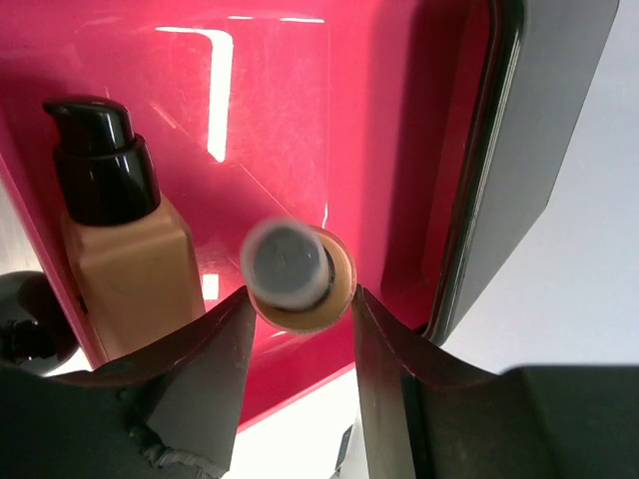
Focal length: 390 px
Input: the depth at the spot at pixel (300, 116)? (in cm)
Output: Close to 14.5 centimeters.
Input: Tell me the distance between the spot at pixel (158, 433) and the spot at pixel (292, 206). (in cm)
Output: Around 11.2 centimeters.
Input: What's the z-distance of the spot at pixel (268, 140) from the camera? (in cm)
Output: It's 14.2 centimeters away.
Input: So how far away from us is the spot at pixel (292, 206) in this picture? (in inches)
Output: That's 6.4 inches.
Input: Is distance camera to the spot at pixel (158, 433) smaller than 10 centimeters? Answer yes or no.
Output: yes
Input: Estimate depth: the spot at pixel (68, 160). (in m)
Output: It's 0.091 meters away.
